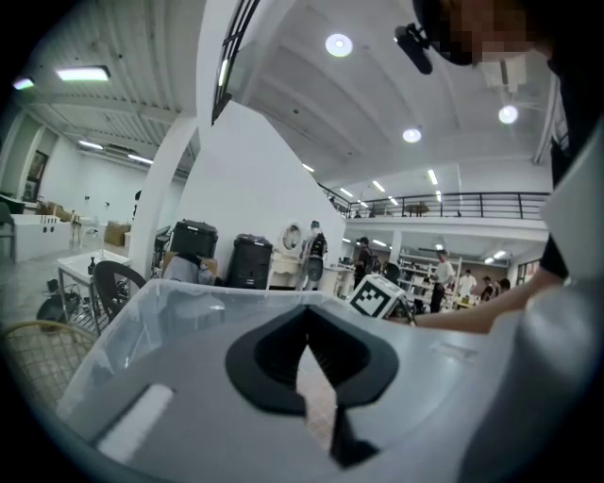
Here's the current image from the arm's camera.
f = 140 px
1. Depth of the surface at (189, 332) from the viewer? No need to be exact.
11in.
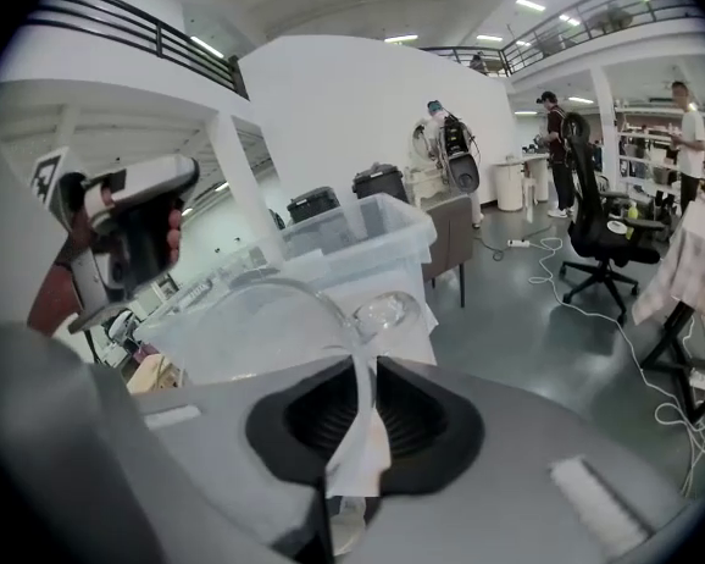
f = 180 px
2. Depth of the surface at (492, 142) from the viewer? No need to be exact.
79in.
